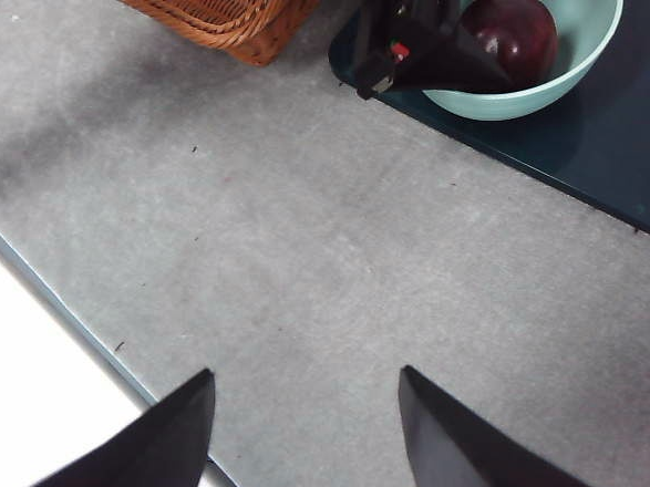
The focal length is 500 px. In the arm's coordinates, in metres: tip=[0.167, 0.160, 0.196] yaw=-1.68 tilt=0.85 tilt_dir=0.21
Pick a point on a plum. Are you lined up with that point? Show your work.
Plum: pixel (511, 34)
Where the gripper would land if lowered straight down: (407, 443)
Gap right in the picture ≈ 0.079 m
Gap up in the picture ≈ 0.202 m
Picture right, in the arm's axes = (cos(yaw), sin(yaw)) = (cos(-1.68), sin(-1.68)) = (-0.109, -0.994)
Picture up, in the arm's axes = (-sin(yaw), cos(yaw)) = (0.994, -0.109)
Move = gap right × picture right + gap up × picture up = 0.079 × (-0.109, -0.994) + 0.202 × (0.994, -0.109) = (0.192, -0.101) m
Goal = tip + move = (0.167, 0.160) + (0.192, -0.101) = (0.359, 0.059) m
Length of the move = √(0.192² + (-0.101)²) = 0.217 m
Lined up (within 0.02 m)? 0.217 ≥ 0.02, so no
